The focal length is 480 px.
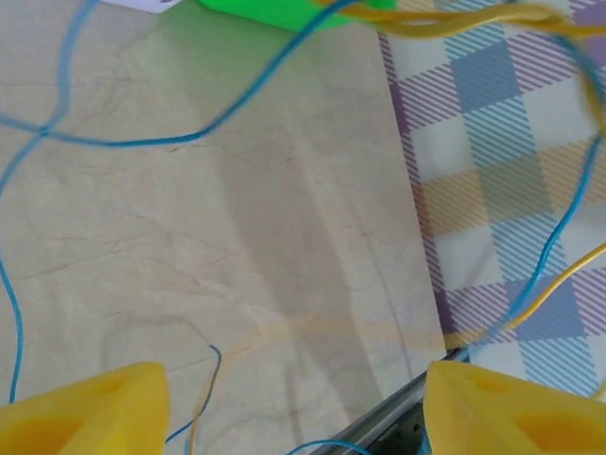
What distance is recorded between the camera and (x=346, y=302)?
1.569ft

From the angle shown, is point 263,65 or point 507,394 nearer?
point 507,394

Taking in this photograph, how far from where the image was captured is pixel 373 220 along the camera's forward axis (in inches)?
22.50

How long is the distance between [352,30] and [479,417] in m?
0.65

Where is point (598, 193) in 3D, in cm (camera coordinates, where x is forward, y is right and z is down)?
(65.3, 39.8, -4.7)

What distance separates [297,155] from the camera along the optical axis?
0.46 meters

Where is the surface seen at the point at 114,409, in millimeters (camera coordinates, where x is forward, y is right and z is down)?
(72, -28, 27)

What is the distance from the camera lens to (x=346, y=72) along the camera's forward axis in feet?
1.96

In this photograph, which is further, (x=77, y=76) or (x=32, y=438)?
(x=77, y=76)

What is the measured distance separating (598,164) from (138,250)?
0.62 m

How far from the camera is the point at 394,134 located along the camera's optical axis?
0.69 m

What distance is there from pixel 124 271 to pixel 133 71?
13.3 cm

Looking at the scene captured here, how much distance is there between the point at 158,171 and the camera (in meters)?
0.31

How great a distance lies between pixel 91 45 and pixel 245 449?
10.97 inches

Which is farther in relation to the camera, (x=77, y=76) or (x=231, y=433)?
(x=231, y=433)

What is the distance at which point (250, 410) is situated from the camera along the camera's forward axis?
0.34m

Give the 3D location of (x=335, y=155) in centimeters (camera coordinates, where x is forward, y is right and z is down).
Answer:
(52.4, 3.5, -7.9)

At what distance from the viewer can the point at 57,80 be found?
10.36 inches

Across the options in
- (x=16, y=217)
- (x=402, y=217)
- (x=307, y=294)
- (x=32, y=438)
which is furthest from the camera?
(x=402, y=217)

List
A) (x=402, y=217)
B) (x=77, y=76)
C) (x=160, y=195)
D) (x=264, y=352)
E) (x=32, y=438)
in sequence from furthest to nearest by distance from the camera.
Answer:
(x=402, y=217) > (x=264, y=352) > (x=160, y=195) > (x=77, y=76) > (x=32, y=438)

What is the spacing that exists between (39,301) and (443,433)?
0.697ft

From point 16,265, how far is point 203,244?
12.6cm

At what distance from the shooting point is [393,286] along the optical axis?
57.5cm
